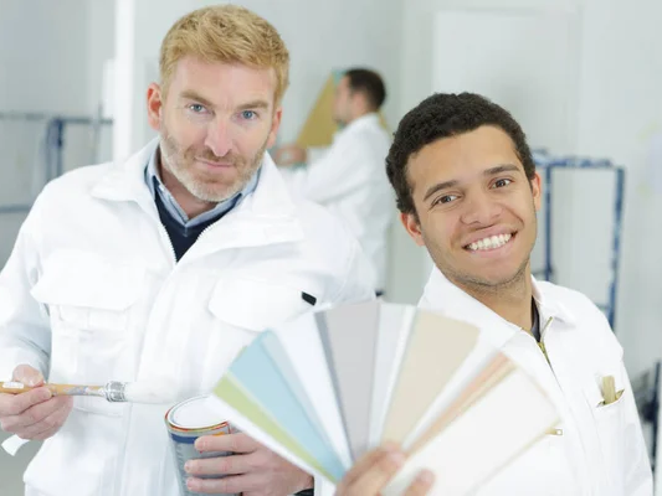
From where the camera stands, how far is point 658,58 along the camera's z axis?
3.97 metres

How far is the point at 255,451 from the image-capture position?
107cm

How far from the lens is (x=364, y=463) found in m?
0.82

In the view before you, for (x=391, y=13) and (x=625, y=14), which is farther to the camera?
(x=391, y=13)

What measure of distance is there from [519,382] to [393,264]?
14.5 ft

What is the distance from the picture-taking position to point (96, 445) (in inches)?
55.0

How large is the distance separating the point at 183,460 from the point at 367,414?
341mm

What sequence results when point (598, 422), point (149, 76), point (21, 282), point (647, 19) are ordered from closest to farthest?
point (598, 422) → point (21, 282) → point (149, 76) → point (647, 19)

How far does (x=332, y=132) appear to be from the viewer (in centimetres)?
461

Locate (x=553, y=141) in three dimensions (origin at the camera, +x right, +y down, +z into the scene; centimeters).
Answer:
(113, -54, 429)

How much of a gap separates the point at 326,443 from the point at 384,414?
7 centimetres

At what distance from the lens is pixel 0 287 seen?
1499 millimetres

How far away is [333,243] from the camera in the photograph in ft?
4.84

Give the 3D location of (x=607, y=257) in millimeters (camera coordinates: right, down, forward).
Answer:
(1376, 46, 4214)

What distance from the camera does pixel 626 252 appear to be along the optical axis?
4136mm

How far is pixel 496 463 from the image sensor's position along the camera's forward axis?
84cm

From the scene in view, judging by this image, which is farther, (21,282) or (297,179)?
(297,179)

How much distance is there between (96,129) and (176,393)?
376cm

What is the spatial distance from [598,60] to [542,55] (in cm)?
27

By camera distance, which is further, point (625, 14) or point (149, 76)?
point (625, 14)

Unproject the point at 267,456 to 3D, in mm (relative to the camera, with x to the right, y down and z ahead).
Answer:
(-81, 268, 1088)

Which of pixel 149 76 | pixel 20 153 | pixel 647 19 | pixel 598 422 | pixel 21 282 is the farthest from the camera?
pixel 20 153

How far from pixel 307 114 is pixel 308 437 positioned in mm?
3848
